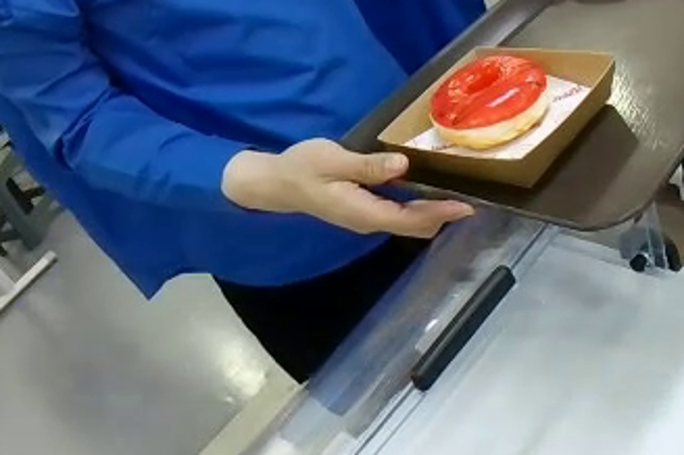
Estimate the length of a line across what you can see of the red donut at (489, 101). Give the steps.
True span ≈ 9.4 cm
Edge pixels: (436, 128), (546, 73)
Span in the image = sqrt((546 - 436)^2 + (128 - 73)^2) = 123 px
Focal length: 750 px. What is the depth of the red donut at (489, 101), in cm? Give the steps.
Depth = focal length * true span / span in the image = 750 * 9.4 / 123 = 57.3 cm
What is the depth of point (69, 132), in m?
0.620
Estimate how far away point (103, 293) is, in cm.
271.9
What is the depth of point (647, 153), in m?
0.493
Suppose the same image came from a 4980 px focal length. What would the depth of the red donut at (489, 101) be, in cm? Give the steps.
Depth = focal length * true span / span in the image = 4980 * 9.4 / 123 = 380.6 cm
